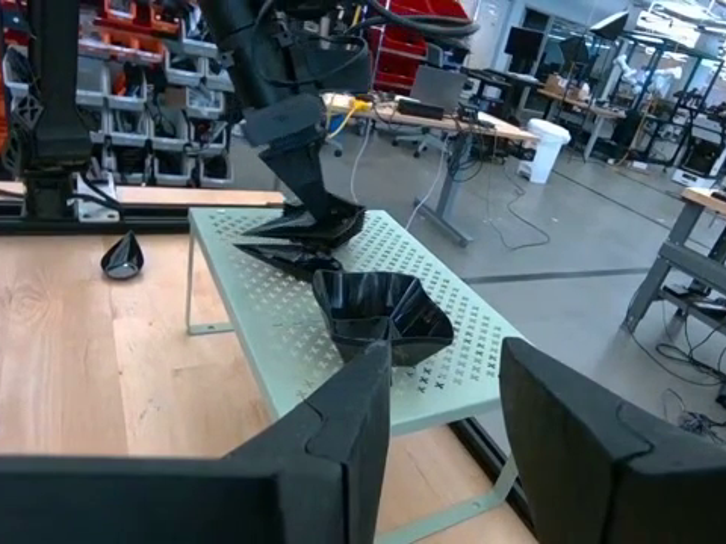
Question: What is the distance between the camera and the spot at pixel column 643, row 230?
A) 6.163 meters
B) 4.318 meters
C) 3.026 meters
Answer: B

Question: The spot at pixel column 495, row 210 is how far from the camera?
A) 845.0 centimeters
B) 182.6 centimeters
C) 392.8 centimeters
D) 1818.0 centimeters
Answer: C

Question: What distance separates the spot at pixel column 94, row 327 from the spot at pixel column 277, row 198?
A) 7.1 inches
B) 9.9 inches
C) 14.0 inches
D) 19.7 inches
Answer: D

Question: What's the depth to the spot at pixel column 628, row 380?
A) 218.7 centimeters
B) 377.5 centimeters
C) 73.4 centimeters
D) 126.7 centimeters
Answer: A

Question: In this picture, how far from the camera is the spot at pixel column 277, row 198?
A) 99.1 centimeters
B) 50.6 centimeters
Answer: A

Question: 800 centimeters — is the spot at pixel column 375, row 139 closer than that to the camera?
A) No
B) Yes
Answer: B

